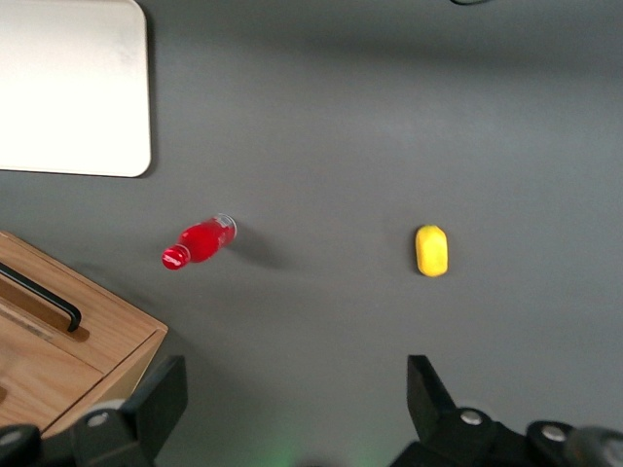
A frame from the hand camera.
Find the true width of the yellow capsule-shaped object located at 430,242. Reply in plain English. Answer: 1.8 inches wide.
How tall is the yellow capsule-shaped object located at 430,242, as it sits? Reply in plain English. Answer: Its top is 1.9 inches up.
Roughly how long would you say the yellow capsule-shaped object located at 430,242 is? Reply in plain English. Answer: 3.1 inches end to end.
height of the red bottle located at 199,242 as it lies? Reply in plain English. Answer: It stands 7.3 inches high.
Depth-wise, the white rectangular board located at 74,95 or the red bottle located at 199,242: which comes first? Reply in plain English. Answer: The red bottle is nearer the lens.
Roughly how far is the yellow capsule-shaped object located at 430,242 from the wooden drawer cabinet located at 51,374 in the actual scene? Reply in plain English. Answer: Looks like 21.0 inches.
